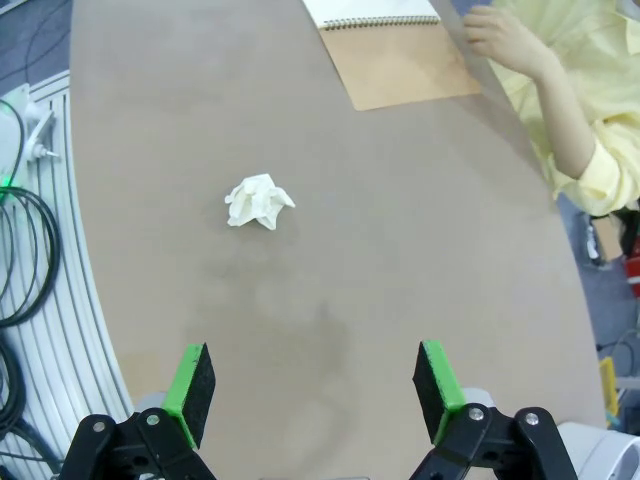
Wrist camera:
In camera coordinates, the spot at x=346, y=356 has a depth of 35.9 cm.
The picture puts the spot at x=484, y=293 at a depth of 40.2 cm.
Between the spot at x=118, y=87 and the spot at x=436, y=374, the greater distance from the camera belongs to the spot at x=118, y=87.
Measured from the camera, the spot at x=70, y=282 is 44.2 cm away.
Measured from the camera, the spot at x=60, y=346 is 42.3 cm away.
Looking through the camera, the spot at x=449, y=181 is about 41.8 cm away.
